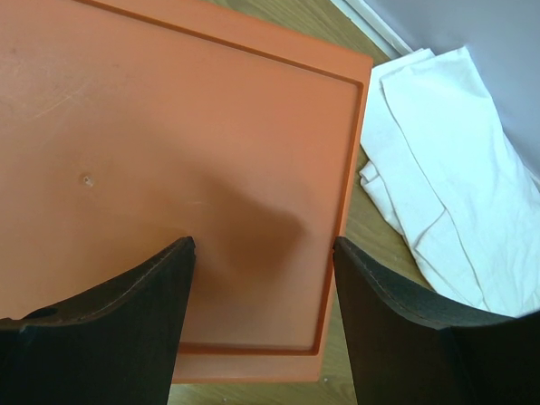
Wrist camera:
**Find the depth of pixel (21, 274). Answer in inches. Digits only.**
5.3

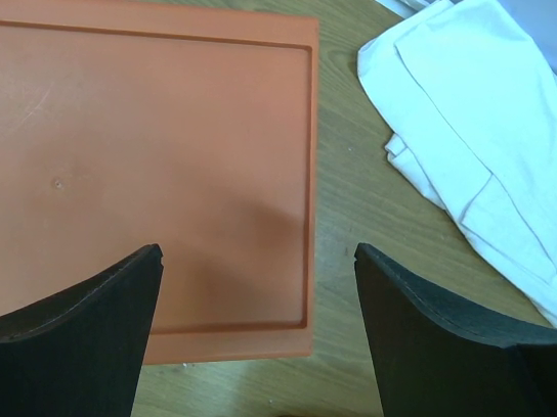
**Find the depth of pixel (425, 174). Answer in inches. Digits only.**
13.8

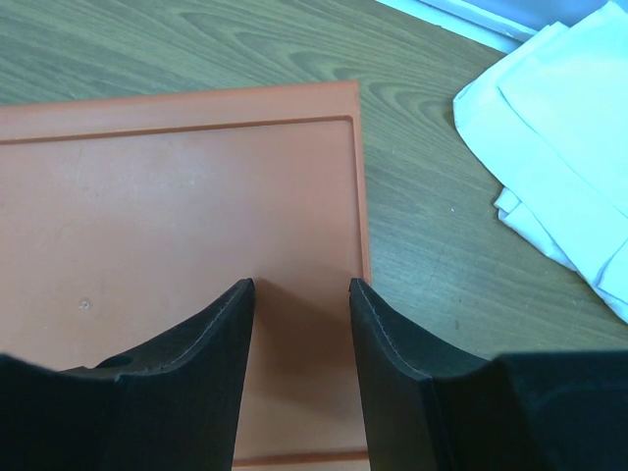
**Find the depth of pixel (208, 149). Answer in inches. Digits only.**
5.9

